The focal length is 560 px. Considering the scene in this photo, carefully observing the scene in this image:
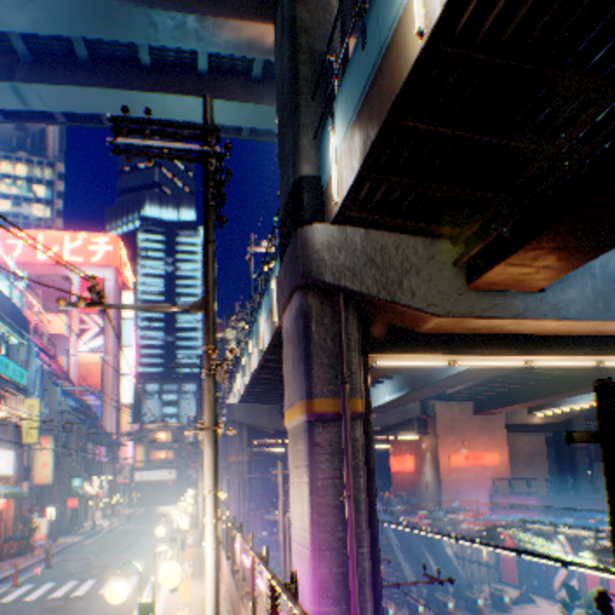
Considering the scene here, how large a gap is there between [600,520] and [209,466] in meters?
21.3

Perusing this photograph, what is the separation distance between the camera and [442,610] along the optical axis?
33230 millimetres

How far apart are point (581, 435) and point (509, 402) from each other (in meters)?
40.1

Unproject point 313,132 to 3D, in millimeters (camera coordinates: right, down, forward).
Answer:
(202, -4455, 15330)

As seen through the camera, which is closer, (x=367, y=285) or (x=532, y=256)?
(x=532, y=256)

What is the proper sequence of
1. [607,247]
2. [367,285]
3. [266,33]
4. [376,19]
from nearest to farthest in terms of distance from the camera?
[376,19], [607,247], [367,285], [266,33]

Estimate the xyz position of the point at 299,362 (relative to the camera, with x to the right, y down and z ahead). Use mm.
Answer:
(-169, 1404, 13558)

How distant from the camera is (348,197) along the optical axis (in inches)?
498

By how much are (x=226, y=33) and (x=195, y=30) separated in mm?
1367

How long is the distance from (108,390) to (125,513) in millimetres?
14250

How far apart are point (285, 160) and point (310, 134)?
1.45 meters

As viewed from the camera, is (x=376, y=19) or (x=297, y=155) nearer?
(x=376, y=19)

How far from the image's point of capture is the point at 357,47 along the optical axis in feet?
38.9

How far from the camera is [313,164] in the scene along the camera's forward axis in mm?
15056

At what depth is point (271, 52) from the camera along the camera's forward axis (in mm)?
28204

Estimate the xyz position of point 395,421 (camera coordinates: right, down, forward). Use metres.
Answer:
(7.44, 9.73, 45.62)

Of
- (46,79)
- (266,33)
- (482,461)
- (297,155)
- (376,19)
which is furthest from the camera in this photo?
(482,461)

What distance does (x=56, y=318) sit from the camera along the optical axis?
62.7 meters

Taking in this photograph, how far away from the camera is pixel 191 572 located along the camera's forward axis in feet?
64.0

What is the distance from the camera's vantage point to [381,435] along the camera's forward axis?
46.5 metres

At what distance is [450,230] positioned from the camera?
1392 cm

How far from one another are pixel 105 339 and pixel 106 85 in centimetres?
4047

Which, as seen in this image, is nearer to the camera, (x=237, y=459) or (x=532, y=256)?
(x=532, y=256)
